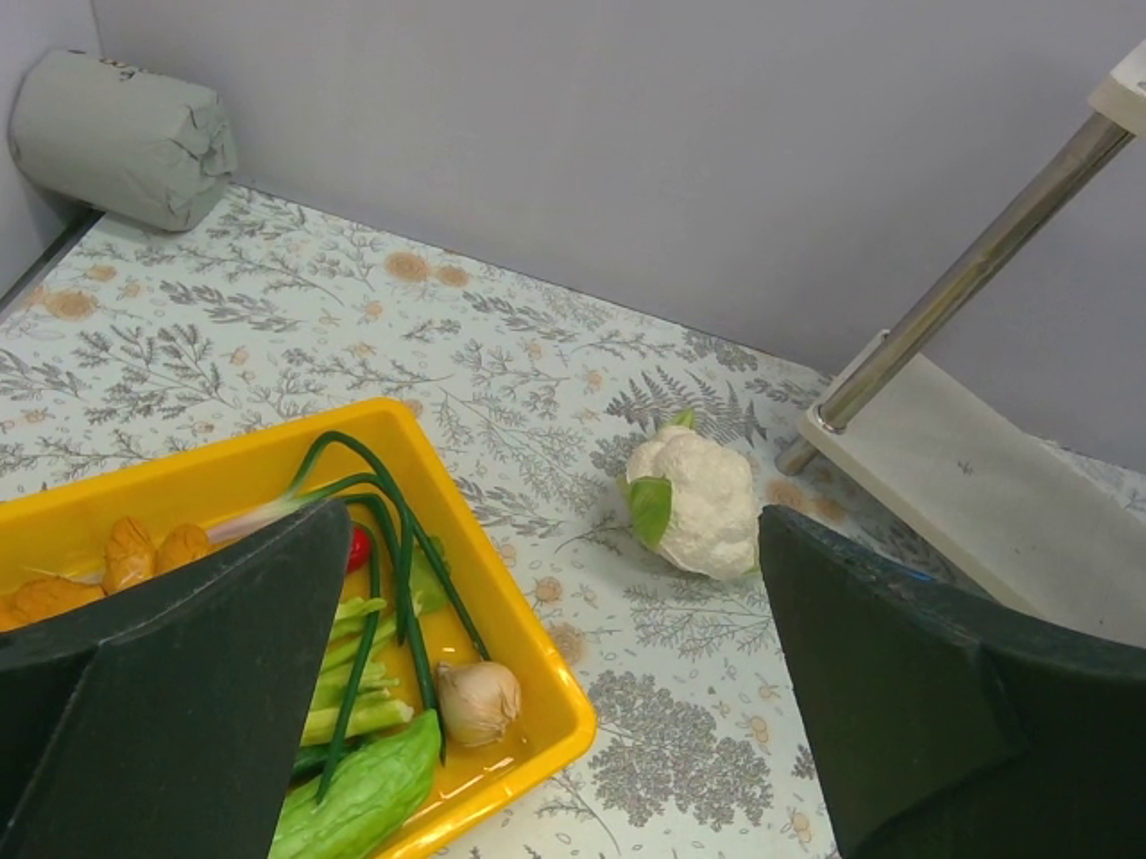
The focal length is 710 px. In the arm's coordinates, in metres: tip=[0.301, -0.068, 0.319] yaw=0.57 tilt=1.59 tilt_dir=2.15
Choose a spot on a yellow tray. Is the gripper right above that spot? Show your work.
Yellow tray: pixel (54, 528)
Going straight down, the gripper lands at: (381, 803)
Gap right in the picture ≈ -0.187 m
Gap up in the picture ≈ 0.112 m
Picture right, in the arm's axes = (cos(yaw), sin(yaw)) = (cos(0.57), sin(0.57)) = (0.842, 0.540)
Picture up, in the arm's axes = (-sin(yaw), cos(yaw)) = (-0.540, 0.842)
Move = gap right · picture right + gap up · picture up = -0.187 · (0.842, 0.540) + 0.112 · (-0.540, 0.842) = (-0.218, -0.007) m
Goal = tip + move = (0.301, -0.068) + (-0.218, -0.007) = (0.083, -0.075) m
Distance to move = √((-0.218)² + (-0.007)²) = 0.218 m
Lined up (within 0.02 m)? 0.218 ≥ 0.02, so no
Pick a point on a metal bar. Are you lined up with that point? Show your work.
Metal bar: pixel (1100, 138)
Going straight down, the gripper lands at: (381, 803)
Gap right in the picture ≈ 0.290 m
Gap up in the picture ≈ 0.284 m
Picture right, in the arm's axes = (cos(yaw), sin(yaw)) = (cos(0.57), sin(0.57)) = (0.842, 0.540)
Picture up, in the arm's axes = (-sin(yaw), cos(yaw)) = (-0.540, 0.842)
Move = gap right · picture right + gap up · picture up = 0.290 · (0.842, 0.540) + 0.284 · (-0.540, 0.842) = (0.091, 0.396) m
Goal = tip + move = (0.301, -0.068) + (0.091, 0.396) = (0.392, 0.328) m
Distance to move = √(0.091² + 0.396²) = 0.406 m
Lined up (within 0.02 m)? 0.406 ≥ 0.02, so no
